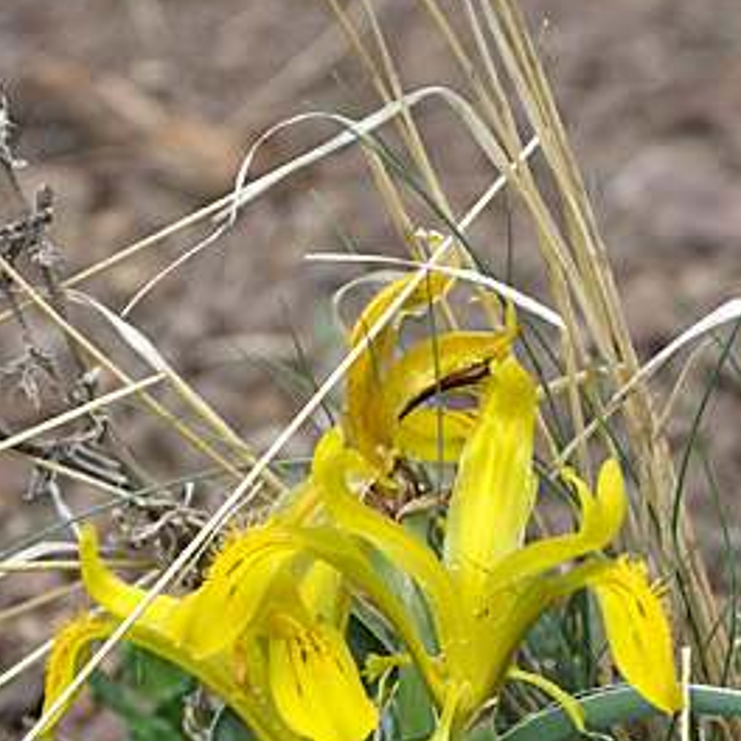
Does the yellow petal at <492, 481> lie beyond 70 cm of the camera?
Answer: nope
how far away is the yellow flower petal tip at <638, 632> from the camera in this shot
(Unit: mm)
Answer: Roughly 254 mm.
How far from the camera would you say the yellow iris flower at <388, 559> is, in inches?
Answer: Somewhere near 10.8 in.
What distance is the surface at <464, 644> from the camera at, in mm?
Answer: The depth is 273 mm.
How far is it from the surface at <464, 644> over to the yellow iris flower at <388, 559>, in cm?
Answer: roughly 1.2 cm
